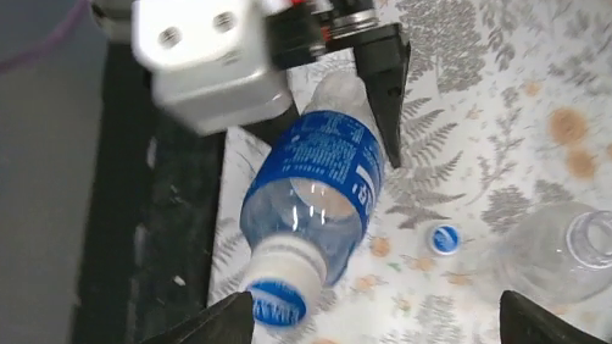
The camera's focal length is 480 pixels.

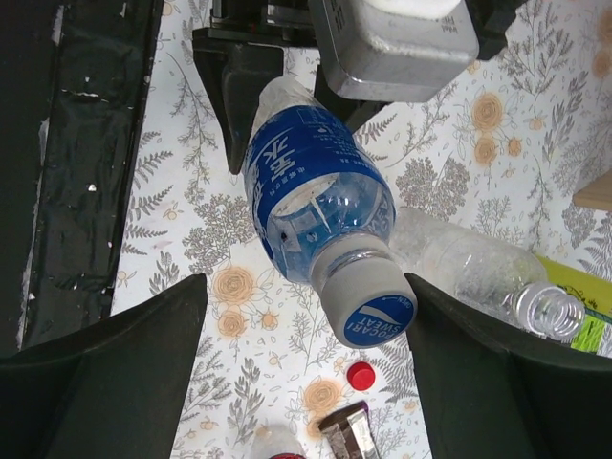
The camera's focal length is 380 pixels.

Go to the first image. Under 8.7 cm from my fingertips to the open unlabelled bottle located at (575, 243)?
No.
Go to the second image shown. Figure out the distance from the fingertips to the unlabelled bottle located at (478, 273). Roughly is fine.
16 cm.
